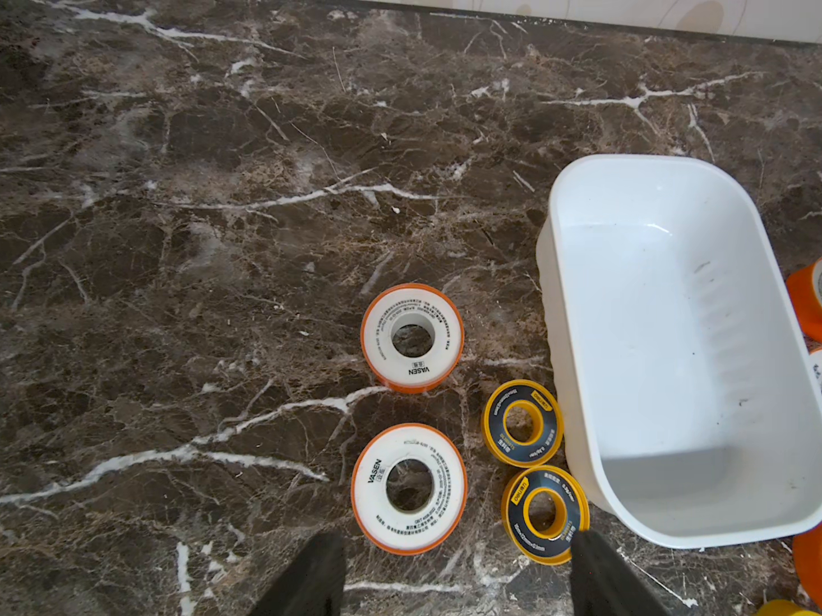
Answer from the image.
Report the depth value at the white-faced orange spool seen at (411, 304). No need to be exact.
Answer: 27 centimetres
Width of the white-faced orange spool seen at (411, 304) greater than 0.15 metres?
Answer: no
